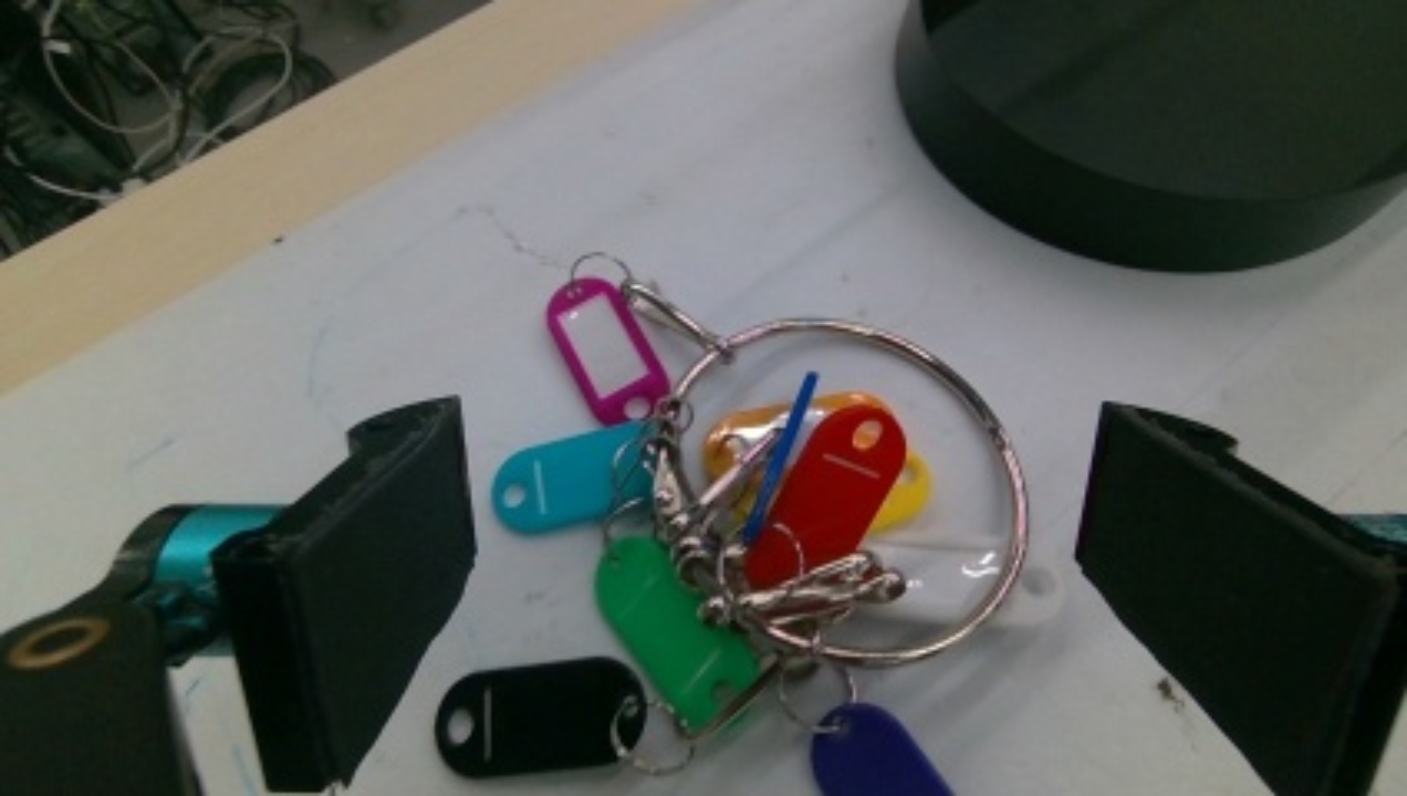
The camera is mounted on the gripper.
What should the robot do to move the blue tag at 867,754 to where the pink tag at 618,373 is? Give the distances along the camera's left/right, up/down and forward/back. In mm, please. Positive means left and up and forward. Answer in JSON. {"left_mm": 57, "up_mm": 80, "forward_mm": 46}
Keeping the red tag at 847,469 where it is, which way must the pink tag at 618,373 be moved to reach it, right or left? Answer in JSON. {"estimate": "right"}
Assuming the blue tag at 867,754 stays put, should the red tag at 847,469 be carried down or up in the picture to reach it? Answer in JSON. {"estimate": "down"}
Fingers open to 8 mm. Is the red tag at 847,469 narrow enough for them? Answer in JSON. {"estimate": false}
